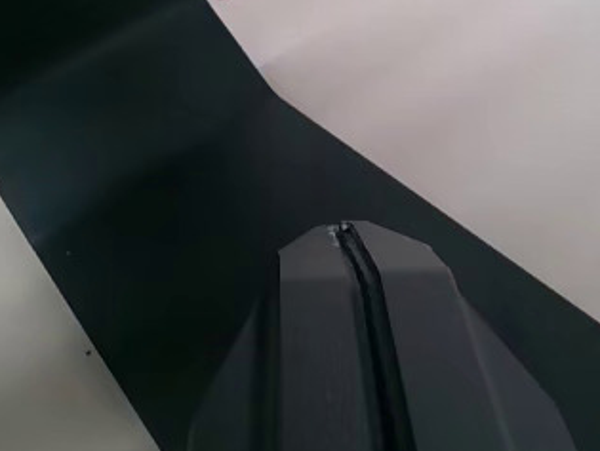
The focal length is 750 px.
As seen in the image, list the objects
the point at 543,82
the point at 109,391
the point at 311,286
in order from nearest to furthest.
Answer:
the point at 311,286, the point at 109,391, the point at 543,82

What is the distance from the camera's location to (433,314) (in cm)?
7.1

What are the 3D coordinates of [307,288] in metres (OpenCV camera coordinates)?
(0.001, 0.006, 0.076)

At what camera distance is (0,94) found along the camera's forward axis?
126mm

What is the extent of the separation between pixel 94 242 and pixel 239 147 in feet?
0.10

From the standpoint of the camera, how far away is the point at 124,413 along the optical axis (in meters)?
0.11

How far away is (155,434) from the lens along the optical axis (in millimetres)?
106

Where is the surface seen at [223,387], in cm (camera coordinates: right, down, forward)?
(-0.7, 1.5, 7.2)

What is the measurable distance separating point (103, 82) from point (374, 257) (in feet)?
0.24

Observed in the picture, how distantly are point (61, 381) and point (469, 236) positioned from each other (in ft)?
0.22

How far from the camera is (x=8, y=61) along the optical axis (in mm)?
122

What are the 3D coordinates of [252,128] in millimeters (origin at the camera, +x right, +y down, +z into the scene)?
(-9, -18, 136)

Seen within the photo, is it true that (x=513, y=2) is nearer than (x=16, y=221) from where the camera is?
No

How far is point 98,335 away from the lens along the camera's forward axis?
4.52 inches

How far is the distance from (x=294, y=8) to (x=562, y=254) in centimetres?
8.6

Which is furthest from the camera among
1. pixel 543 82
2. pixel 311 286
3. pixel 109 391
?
pixel 543 82

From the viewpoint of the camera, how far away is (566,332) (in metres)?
0.11

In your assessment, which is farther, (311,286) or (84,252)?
(84,252)

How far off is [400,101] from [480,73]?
0.060ft

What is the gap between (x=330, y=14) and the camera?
0.17m

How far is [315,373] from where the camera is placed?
6.5 centimetres

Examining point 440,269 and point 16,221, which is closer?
point 440,269

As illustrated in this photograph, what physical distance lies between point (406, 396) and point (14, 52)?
9.2cm
